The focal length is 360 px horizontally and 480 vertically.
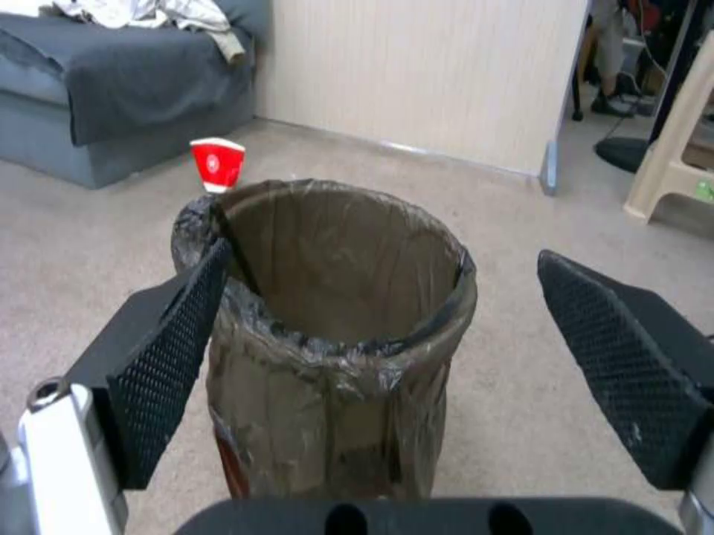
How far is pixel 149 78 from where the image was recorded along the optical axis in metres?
1.00

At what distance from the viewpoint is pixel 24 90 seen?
0.88m

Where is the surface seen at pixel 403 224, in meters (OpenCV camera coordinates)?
(0.049, -0.037, 0.405)

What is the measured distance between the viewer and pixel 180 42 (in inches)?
43.01

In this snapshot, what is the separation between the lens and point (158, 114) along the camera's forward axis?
3.456ft

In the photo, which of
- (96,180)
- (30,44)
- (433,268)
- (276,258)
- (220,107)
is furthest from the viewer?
(220,107)

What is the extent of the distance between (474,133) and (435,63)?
0.24m

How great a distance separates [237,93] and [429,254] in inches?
48.25

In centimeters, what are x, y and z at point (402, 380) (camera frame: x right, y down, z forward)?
(2.8, 5.3, 23.2)

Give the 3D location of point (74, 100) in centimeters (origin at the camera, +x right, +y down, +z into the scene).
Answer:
(-66.5, -29.7, 83.5)

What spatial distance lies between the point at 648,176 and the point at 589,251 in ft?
1.23

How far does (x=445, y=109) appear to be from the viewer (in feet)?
4.44

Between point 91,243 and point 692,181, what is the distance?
1560 mm

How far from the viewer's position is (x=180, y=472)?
0.42 meters

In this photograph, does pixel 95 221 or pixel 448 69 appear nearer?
pixel 95 221

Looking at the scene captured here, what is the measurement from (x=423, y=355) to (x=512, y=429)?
0.38 m

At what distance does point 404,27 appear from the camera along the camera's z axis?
1296mm

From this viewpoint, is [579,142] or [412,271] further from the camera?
[579,142]

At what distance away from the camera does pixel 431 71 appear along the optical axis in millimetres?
1322

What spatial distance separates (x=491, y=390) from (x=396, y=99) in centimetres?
103.0

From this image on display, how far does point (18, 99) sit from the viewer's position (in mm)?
914

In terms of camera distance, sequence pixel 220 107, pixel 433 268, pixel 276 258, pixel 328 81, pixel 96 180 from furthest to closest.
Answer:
pixel 328 81, pixel 220 107, pixel 96 180, pixel 276 258, pixel 433 268

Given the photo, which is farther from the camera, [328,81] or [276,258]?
[328,81]
